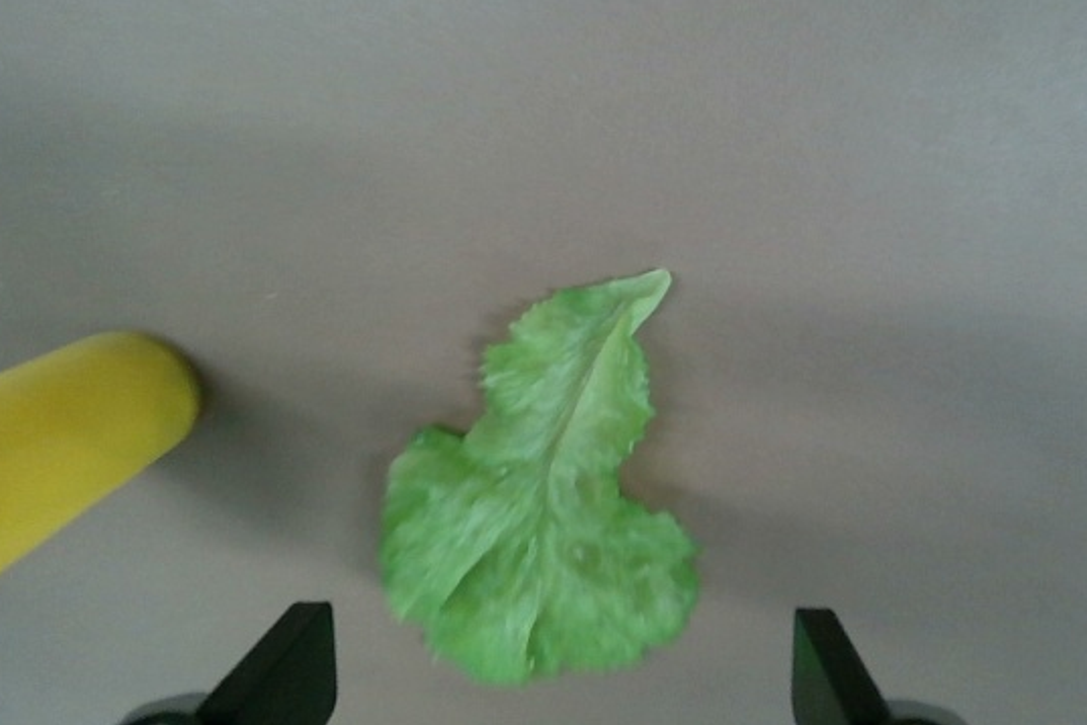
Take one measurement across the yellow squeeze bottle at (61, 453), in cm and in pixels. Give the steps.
Real size: about 4.6 cm
Edge pixels: (3, 371), (96, 502)
Apparent size = sqrt((96 - 3)^2 + (502 - 371)^2) = 161 px
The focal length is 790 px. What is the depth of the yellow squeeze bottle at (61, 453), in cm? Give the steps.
Depth = focal length * real size / apparent size = 790 * 4.6 / 161 = 22.6 cm
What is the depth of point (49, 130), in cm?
25.4
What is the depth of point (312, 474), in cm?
28.9
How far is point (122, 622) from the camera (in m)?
0.31
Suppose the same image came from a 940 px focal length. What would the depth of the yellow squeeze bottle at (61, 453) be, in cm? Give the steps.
Depth = focal length * real size / apparent size = 940 * 4.6 / 161 = 26.9 cm
